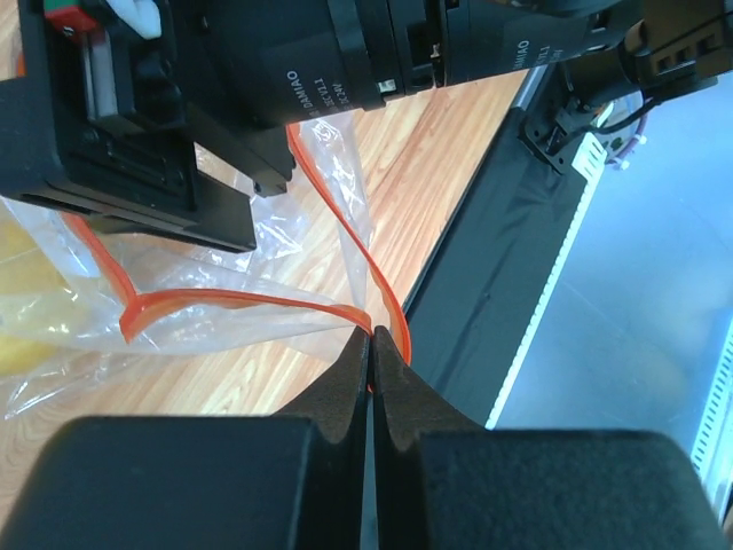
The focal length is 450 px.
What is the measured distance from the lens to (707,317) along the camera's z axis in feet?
1.905

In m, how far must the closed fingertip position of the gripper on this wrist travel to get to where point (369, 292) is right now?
0.192

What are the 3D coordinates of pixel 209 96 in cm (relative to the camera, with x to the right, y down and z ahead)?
(-3.9, -4.3, 10.6)

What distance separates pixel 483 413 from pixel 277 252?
0.749 feet

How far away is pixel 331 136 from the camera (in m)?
0.324

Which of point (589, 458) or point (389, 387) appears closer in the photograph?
point (589, 458)

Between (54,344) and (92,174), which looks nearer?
(92,174)

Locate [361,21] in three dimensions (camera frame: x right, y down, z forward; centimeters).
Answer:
(-0.3, -6.1, 10.5)

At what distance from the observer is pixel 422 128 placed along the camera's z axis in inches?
14.35

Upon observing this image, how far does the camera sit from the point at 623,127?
1.459ft

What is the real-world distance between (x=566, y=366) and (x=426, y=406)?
0.409 m

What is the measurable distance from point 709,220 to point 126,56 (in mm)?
698

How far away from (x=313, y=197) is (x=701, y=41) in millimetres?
297

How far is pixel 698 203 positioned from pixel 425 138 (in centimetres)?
42.6

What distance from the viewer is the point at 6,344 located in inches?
9.26

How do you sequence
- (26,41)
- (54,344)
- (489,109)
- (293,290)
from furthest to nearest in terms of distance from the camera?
(489,109), (293,290), (54,344), (26,41)

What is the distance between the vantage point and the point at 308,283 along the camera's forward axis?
0.318 m

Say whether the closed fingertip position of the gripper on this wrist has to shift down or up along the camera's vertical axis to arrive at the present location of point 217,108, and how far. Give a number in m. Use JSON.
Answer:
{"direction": "up", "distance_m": 0.062}

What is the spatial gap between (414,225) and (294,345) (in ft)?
0.441

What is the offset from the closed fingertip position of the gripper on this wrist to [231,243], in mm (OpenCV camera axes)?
(-49, -33, 9)

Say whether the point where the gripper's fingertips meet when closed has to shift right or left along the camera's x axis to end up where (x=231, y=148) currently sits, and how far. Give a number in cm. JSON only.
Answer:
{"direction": "left", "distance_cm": 3.8}

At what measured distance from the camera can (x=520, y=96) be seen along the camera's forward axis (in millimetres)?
417

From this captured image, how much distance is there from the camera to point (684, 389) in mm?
555

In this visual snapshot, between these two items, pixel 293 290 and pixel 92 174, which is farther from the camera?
pixel 293 290

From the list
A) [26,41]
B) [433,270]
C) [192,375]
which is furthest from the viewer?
[433,270]

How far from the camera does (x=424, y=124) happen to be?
366 millimetres

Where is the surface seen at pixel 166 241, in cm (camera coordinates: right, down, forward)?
(-12.7, -2.3, 27.2)
